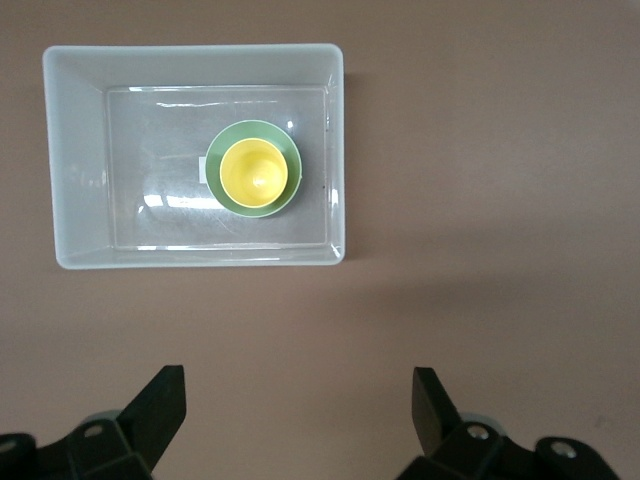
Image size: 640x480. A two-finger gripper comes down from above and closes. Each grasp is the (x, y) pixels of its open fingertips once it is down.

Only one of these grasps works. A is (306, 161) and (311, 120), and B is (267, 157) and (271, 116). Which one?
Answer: B

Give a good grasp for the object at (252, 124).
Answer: [[196, 186], [241, 160]]

